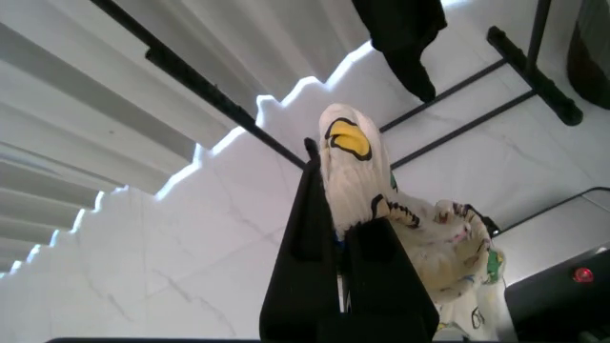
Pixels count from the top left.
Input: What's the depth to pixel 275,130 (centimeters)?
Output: Around 127.9 centimeters.
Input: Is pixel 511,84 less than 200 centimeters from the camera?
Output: Yes.
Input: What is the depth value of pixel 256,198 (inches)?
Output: 47.7 inches.
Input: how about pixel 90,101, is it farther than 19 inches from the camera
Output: Yes.
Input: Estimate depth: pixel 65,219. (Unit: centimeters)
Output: Looks like 166.2 centimeters.
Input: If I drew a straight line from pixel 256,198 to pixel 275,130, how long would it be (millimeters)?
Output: roughly 295 millimeters
